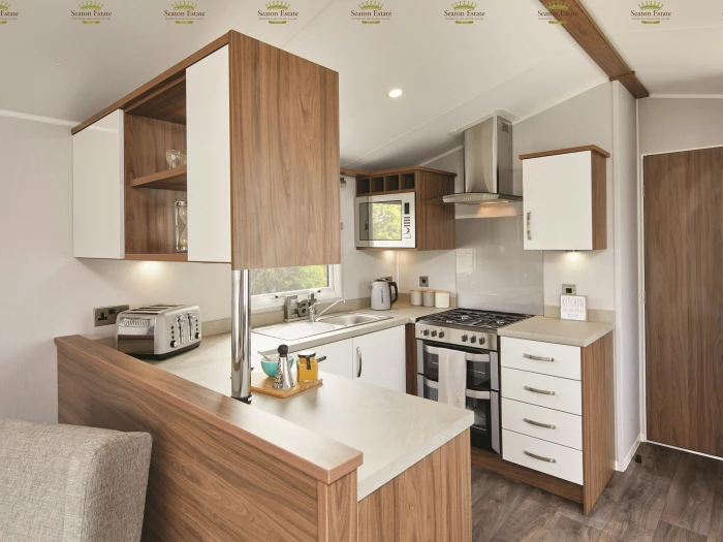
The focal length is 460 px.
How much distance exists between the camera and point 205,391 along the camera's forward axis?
4.55 feet

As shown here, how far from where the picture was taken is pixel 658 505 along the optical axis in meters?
2.54

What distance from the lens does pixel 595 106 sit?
2968 millimetres

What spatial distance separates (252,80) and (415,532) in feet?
4.49

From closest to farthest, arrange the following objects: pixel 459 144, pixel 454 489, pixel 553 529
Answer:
pixel 454 489, pixel 553 529, pixel 459 144

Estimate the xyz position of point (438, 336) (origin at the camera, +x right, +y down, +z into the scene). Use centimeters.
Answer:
(52, 44, 314)

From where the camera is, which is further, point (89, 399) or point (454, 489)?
point (89, 399)

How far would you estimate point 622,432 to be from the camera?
2.94 meters

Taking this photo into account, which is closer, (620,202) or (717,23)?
(717,23)

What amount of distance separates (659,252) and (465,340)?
1.50m

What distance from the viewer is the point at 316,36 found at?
1.97m

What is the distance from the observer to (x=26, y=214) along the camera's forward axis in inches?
81.0

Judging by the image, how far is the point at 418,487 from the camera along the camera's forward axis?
4.19 ft

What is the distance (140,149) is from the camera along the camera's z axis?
6.41 ft

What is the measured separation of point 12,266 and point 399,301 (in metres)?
2.94

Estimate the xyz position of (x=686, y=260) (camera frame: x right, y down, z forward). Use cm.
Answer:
(216, -7, 308)

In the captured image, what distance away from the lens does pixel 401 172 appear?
3667mm

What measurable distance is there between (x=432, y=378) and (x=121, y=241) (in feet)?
7.09

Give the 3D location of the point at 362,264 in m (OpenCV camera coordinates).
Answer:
(0.00, -0.05, 4.02)

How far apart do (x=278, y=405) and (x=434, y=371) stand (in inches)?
71.3

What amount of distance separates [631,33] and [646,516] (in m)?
2.46

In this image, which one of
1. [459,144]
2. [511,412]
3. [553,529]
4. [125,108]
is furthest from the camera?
[459,144]
